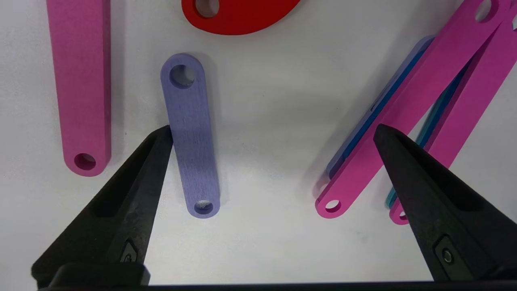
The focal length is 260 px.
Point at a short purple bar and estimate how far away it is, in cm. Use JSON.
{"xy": [191, 133], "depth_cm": 12.0}
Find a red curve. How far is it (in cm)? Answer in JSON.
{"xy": [236, 14], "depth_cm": 9.9}
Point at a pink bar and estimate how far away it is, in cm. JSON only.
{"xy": [80, 87], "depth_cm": 10.3}
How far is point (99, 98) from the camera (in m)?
0.11
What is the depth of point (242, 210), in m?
0.15
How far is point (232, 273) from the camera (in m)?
0.18
